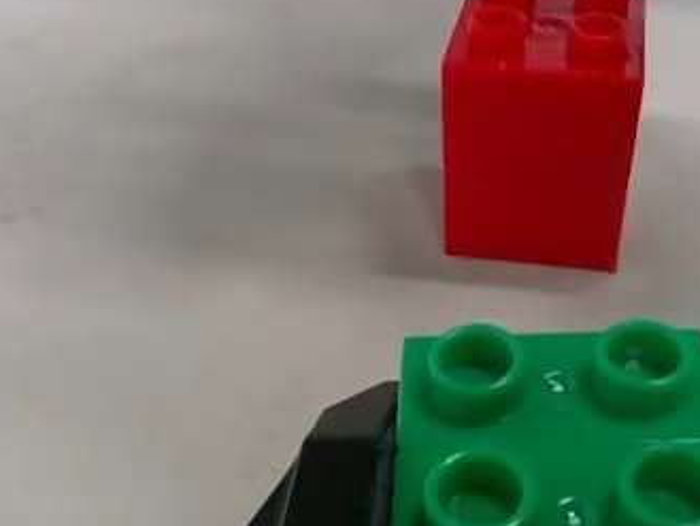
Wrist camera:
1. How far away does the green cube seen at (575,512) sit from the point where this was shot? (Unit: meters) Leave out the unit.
0.068
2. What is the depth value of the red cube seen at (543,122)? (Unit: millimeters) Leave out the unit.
133
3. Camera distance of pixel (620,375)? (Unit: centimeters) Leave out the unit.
7.6
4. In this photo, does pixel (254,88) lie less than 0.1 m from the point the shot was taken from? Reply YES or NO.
NO
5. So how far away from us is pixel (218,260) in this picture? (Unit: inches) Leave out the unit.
6.1
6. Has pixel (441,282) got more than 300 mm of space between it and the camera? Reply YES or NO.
NO
